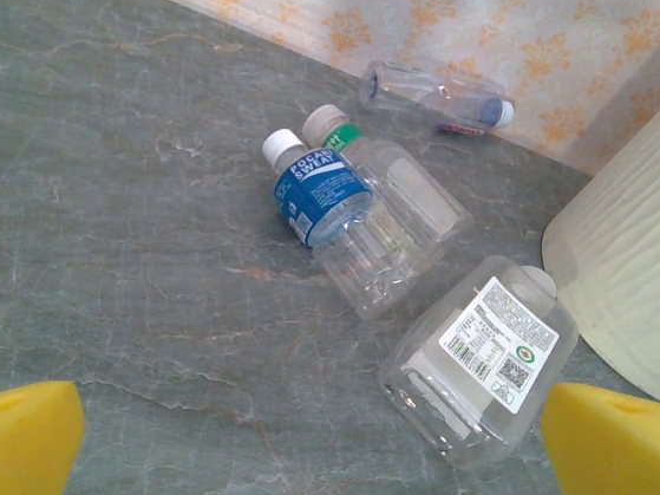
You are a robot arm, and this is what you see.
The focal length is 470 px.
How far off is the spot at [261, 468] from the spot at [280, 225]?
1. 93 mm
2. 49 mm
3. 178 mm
3.

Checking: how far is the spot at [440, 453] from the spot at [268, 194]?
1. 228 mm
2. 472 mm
1.

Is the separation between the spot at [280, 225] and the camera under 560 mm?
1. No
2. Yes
2.

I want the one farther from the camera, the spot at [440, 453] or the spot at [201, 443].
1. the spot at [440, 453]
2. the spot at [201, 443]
1.

